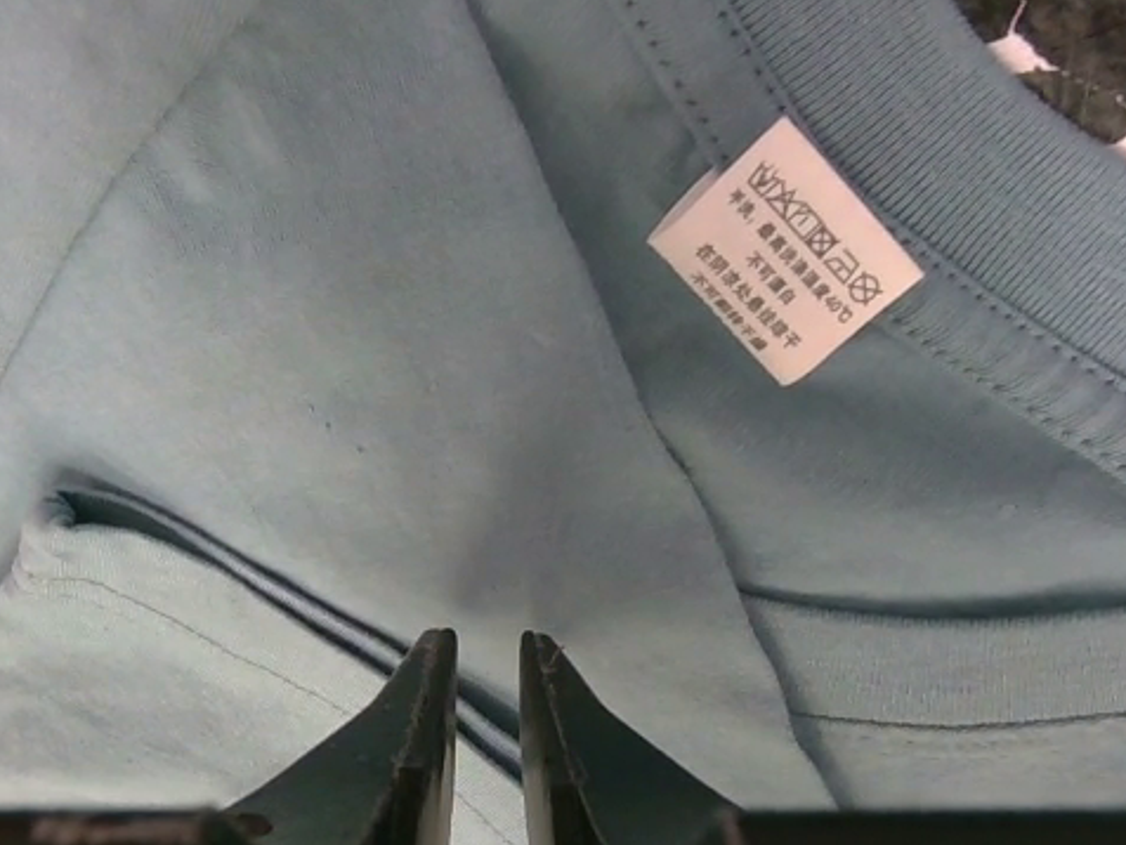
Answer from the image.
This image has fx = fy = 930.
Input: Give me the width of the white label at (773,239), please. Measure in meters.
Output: 0.025 m
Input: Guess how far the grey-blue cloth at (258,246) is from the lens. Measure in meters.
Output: 0.134 m
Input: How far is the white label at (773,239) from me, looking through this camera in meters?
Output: 0.104 m
